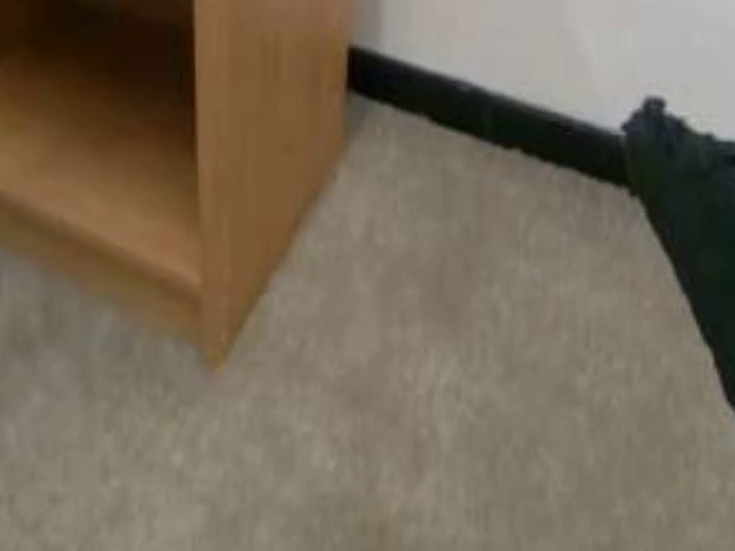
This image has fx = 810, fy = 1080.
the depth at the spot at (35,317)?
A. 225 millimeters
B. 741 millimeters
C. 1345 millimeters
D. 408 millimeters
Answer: B
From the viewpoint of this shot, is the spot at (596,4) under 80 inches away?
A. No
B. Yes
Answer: B
